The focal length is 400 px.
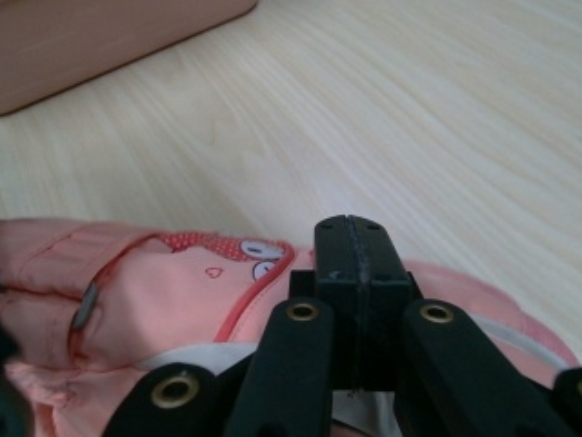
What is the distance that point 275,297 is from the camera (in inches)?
3.54

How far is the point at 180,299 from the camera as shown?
0.301ft

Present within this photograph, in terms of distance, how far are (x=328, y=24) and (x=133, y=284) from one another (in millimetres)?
298

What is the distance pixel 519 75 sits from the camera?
27.3cm

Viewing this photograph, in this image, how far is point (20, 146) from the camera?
0.285 metres

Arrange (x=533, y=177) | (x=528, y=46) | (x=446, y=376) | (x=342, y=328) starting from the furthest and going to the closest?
1. (x=528, y=46)
2. (x=533, y=177)
3. (x=342, y=328)
4. (x=446, y=376)

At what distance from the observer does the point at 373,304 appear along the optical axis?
71 millimetres

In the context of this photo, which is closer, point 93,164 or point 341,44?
point 93,164

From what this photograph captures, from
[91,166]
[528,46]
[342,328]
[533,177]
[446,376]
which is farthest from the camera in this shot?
[528,46]

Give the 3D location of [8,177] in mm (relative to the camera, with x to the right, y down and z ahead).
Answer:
(-189, -27, 270)

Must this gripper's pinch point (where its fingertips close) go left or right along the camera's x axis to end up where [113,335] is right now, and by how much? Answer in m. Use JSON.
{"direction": "left", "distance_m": 0.054}

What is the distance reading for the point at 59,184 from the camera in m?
0.261

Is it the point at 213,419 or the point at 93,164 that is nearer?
the point at 213,419

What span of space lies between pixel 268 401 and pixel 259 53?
30.7 cm

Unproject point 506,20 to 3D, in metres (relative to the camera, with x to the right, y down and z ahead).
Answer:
(0.172, -0.158, 0.306)

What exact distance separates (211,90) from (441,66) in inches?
6.68

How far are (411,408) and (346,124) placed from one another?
221 mm

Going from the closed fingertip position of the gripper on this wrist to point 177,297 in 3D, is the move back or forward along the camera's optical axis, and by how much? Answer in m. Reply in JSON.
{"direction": "back", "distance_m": 0.020}

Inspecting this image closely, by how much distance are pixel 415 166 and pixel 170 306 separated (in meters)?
0.189

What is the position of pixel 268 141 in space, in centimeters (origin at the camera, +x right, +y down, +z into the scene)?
(-1.5, -5.1, 26.1)

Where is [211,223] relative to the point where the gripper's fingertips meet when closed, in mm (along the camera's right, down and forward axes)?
(-59, -4, 120)

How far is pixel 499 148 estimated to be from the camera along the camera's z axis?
24.1cm

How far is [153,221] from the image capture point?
237 mm

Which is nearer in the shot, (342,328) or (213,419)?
(213,419)

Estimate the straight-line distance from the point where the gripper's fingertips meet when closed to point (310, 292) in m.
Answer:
0.034

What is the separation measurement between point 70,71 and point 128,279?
269 millimetres

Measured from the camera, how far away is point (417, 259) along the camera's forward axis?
20.8 centimetres
